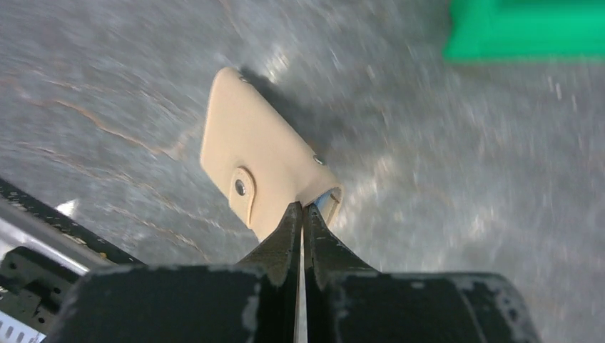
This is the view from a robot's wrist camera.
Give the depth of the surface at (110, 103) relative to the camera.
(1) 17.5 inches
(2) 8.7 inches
2
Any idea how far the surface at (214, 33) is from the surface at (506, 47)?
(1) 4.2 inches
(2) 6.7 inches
2
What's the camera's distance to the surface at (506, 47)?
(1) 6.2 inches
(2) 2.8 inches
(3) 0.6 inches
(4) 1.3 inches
1
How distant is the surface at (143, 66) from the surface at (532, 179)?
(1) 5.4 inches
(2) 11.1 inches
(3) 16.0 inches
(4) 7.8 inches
2
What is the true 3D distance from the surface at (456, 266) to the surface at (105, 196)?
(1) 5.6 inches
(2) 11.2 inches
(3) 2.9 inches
2
